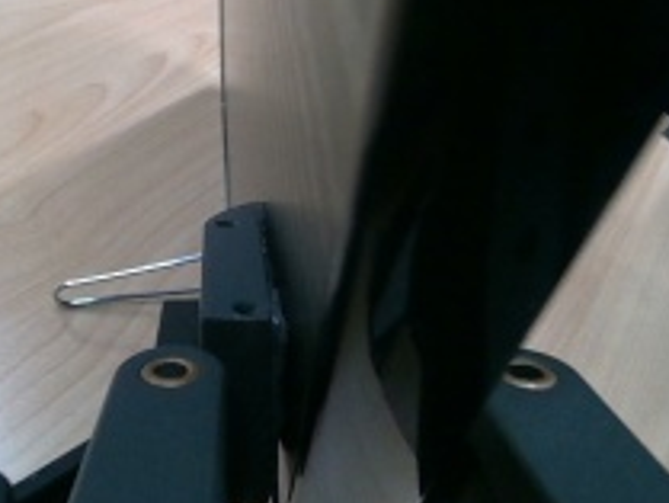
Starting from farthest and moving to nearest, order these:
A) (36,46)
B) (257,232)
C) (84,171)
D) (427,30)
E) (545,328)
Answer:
(545,328)
(36,46)
(84,171)
(257,232)
(427,30)

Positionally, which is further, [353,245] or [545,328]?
[545,328]

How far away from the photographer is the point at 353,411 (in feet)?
0.219

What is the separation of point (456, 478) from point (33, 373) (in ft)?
0.686

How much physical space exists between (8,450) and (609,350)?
1.009 feet

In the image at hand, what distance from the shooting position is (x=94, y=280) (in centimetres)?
27.9

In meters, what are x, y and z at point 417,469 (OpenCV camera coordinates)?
(0.008, 0.022, 0.071)

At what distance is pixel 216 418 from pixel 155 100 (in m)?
0.319

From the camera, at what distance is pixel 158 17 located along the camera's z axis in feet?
1.337

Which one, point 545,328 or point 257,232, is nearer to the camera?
point 257,232

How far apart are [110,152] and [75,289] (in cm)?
8.3

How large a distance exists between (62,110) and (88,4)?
0.307ft

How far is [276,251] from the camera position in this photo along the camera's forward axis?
0.328ft

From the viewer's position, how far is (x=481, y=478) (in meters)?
0.075

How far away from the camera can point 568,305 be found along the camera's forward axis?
0.402 meters

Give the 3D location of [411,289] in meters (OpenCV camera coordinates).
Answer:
(0.006, 0.003, 0.054)

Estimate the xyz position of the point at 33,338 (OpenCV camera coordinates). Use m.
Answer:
(-0.115, 0.033, 0.253)

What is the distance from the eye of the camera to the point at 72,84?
1.124 feet

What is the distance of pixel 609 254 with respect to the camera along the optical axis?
1.469 feet

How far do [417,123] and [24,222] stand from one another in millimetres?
273

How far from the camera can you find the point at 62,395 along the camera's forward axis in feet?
0.804

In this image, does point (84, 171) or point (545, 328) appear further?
point (545, 328)

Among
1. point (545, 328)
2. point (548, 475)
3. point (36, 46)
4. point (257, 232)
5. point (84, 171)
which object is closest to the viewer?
point (548, 475)
